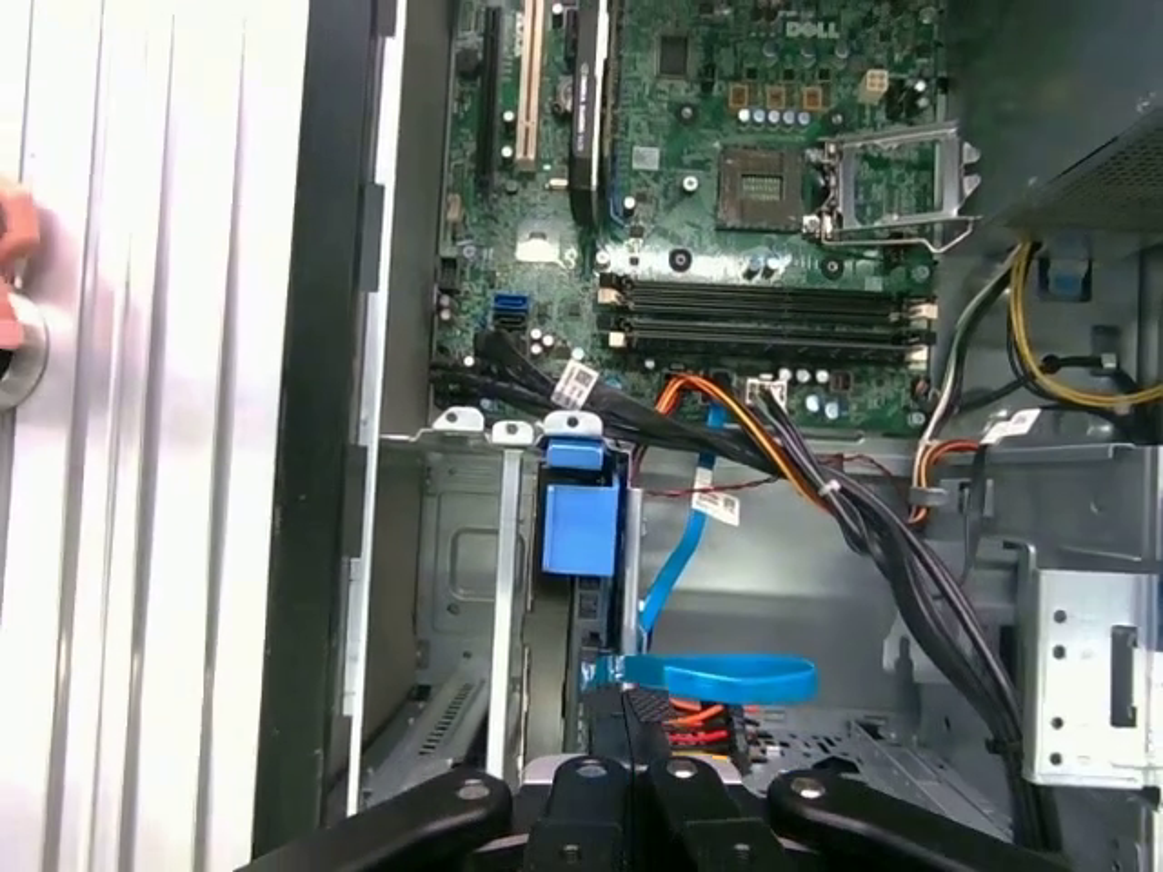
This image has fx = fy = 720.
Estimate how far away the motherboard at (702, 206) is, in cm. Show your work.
Real size ≈ 22.0 cm
Edges: (444, 195), (899, 216)
Size in pixels = √((899 - 444)² + (216 - 195)²) = 455 px
Depth = focal length · real size / size in pixels = 720 · 22.0 / 455 = 34.8 cm
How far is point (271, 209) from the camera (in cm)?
38.4
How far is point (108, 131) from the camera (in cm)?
38.8
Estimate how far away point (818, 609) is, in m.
0.36
